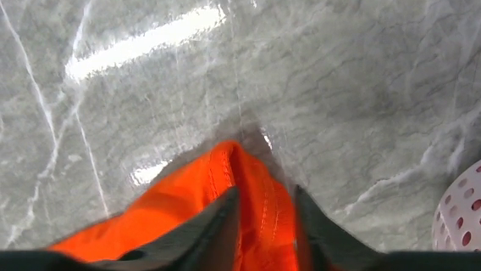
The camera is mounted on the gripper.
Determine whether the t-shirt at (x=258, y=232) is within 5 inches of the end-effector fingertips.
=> yes
